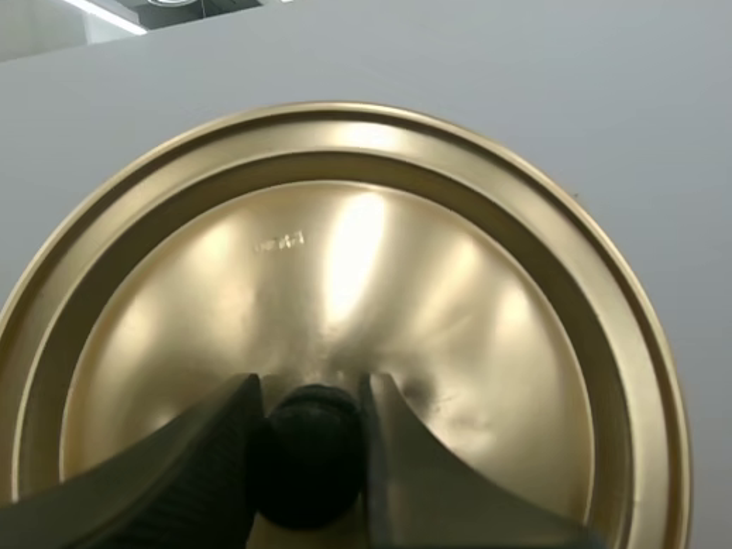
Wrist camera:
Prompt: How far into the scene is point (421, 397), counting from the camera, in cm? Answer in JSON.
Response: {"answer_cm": 14.0}

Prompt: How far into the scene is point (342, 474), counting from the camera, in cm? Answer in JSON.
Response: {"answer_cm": 11.8}

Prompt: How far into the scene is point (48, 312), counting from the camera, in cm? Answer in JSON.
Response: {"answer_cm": 13.9}

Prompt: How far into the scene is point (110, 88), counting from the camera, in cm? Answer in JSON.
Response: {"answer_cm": 49.5}

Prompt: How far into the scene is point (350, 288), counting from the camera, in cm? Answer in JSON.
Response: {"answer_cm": 14.3}

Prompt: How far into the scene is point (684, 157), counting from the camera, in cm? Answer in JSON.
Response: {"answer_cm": 44.8}

